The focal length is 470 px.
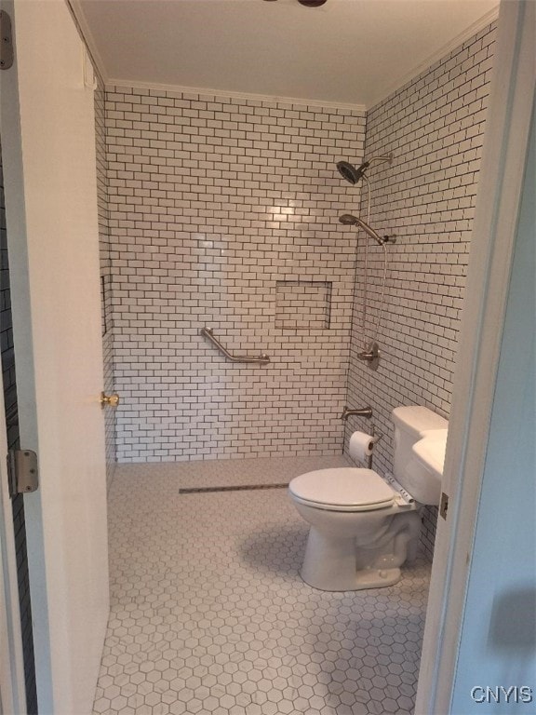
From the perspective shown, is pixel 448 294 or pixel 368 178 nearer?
pixel 448 294

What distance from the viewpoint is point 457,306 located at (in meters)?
2.09

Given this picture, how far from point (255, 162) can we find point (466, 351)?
2.43 metres

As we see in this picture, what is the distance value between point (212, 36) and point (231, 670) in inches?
103

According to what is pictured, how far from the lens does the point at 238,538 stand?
2.46 metres

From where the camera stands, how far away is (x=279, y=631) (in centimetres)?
186

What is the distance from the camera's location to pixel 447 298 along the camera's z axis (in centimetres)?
216

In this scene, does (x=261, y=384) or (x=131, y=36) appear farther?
(x=261, y=384)

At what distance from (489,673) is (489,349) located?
2.34 feet

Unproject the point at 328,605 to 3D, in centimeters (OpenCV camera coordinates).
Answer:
(26, 106, 201)

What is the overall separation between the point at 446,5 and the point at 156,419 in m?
2.68

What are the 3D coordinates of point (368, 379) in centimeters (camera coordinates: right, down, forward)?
(64, 14, 304)

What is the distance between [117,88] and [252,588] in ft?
9.15

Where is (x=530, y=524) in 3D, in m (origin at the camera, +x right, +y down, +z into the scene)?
(0.53, 0.33, 0.95)

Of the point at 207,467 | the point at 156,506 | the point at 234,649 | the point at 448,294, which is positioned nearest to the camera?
the point at 234,649

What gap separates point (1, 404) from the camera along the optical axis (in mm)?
854

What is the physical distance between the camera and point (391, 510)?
6.72 ft

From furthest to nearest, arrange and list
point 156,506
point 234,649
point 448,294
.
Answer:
point 156,506, point 448,294, point 234,649

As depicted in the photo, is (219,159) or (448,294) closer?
(448,294)

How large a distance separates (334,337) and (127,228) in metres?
1.54

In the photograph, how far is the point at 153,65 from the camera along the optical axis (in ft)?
8.21

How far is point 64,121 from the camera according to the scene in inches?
44.5

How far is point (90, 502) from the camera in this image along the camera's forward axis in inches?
57.3
